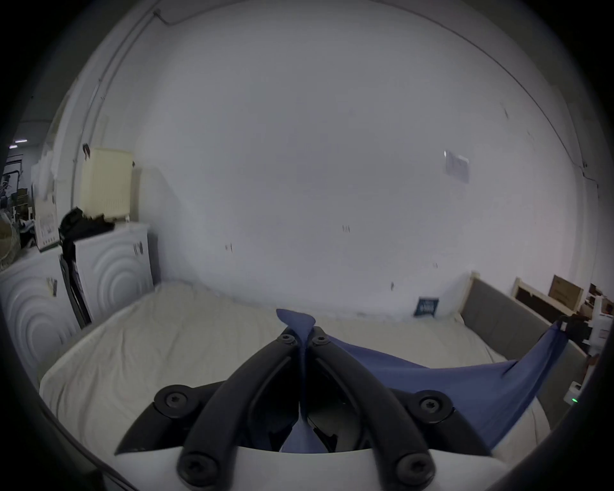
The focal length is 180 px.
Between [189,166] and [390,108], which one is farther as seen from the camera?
[189,166]

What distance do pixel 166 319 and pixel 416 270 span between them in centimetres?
133.2

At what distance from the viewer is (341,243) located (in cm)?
94.5

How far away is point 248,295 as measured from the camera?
41.12 inches

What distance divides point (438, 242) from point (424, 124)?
71.2 cm

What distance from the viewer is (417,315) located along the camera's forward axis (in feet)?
3.25

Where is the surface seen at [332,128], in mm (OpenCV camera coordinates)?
(129, -616, 813)

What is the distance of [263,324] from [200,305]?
34.4 cm

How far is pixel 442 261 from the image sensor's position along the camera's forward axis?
3.054ft

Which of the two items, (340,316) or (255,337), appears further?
(340,316)

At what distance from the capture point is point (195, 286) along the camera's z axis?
3.112ft

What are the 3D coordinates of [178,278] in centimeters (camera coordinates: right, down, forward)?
(-90.7, 22.5, 107.1)

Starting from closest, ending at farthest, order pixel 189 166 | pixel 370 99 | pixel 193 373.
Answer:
pixel 193 373, pixel 370 99, pixel 189 166

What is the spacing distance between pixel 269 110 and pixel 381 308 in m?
1.32

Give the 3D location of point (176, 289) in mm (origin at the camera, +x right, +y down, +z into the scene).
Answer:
(-754, 250, 857)

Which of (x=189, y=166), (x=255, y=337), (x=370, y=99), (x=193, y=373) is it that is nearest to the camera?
(x=193, y=373)

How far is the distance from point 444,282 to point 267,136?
54.23 inches

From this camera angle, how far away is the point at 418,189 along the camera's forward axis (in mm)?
855

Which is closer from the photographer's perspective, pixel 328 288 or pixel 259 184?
pixel 259 184

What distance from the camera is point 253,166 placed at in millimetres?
884

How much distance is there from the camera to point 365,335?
0.78 metres

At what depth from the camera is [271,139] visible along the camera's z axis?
844 millimetres

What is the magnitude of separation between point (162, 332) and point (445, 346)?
129.5 centimetres
